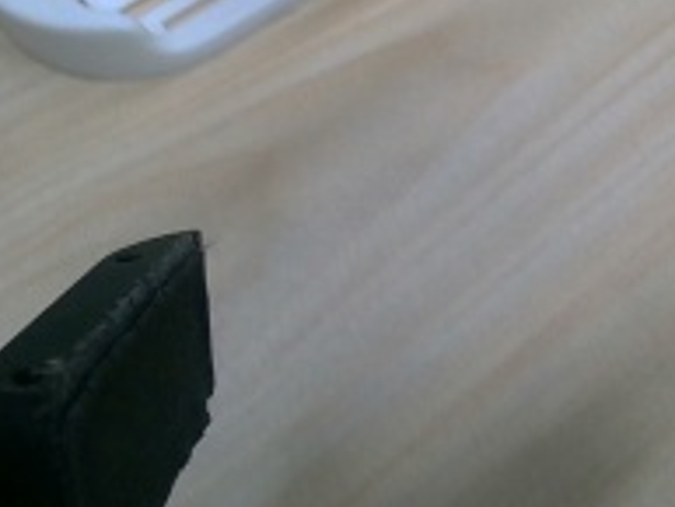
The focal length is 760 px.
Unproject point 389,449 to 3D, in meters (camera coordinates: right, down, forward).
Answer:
(0.009, 0.033, 0.128)

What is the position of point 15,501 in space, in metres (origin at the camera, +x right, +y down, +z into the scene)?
(-0.027, 0.021, 0.070)

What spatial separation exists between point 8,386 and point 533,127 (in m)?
0.112

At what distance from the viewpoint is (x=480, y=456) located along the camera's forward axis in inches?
4.97

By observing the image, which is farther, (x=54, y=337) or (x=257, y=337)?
(x=257, y=337)

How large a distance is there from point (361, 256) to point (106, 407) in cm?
7.4

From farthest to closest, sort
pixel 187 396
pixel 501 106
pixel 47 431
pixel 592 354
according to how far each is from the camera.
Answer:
1. pixel 501 106
2. pixel 592 354
3. pixel 187 396
4. pixel 47 431

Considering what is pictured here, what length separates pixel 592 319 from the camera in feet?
0.436

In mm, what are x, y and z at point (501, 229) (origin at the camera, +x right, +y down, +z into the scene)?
(31, -5, 142)

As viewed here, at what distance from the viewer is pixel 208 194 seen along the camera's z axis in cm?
15.1

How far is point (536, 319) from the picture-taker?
0.134 m

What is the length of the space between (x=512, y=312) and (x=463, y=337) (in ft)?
0.033

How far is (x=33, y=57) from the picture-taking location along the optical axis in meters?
0.166

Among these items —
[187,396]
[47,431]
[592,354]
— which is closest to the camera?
[47,431]

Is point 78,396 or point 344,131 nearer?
point 78,396

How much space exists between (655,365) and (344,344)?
5.5cm

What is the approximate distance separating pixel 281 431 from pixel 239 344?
0.057ft

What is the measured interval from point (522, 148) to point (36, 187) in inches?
3.76

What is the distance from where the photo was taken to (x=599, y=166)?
145 millimetres

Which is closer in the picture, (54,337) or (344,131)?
(54,337)

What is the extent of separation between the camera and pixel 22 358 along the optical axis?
0.071m

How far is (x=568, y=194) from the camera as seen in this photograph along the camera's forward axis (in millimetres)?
143

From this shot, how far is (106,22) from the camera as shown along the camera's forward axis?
0.151 m
